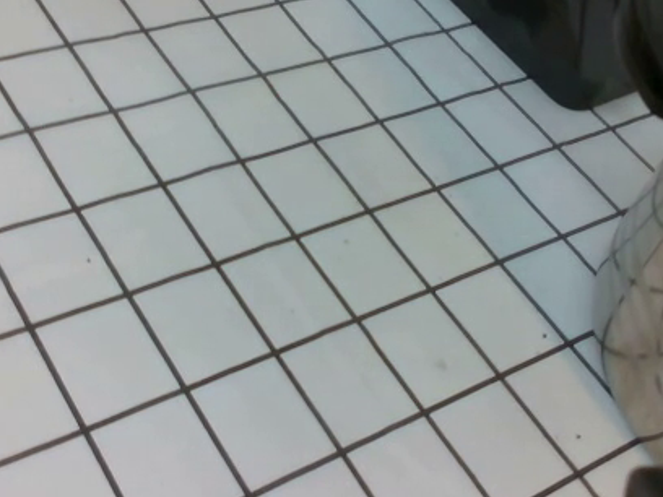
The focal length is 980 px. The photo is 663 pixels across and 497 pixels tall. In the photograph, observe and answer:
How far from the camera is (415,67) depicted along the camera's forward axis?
51.3 cm

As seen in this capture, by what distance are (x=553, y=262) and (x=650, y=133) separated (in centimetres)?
12.1

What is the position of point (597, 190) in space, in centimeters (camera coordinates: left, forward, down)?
(-12.9, 48.6, -2.8)

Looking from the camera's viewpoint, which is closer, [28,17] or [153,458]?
[153,458]

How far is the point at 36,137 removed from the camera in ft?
1.375

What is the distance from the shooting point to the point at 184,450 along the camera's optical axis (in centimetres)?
34.4

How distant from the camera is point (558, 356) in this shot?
1.358 feet

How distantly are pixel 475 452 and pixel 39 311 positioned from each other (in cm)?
17.2

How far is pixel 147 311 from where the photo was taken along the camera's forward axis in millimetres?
377

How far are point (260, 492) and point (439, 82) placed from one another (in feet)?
0.832

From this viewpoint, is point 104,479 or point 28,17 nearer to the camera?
point 104,479

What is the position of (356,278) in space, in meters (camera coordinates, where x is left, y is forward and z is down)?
(-0.011, 0.413, 0.013)

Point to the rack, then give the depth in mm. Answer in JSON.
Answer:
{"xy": [550, 10], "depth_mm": 546}

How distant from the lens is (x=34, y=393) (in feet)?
1.126

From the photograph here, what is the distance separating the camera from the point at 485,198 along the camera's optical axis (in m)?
0.463

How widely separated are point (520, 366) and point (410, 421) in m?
0.059

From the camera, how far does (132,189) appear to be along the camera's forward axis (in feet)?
1.359
